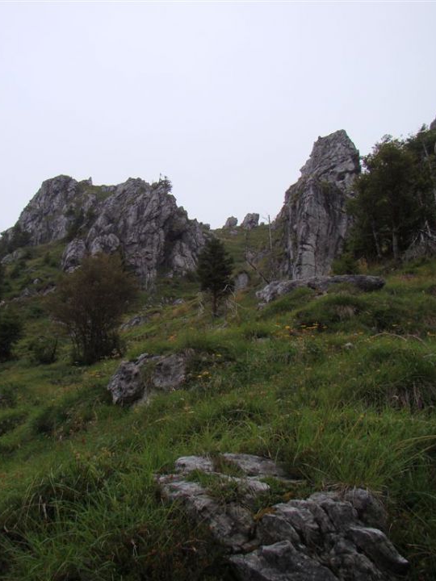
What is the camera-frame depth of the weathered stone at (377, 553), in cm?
222.1
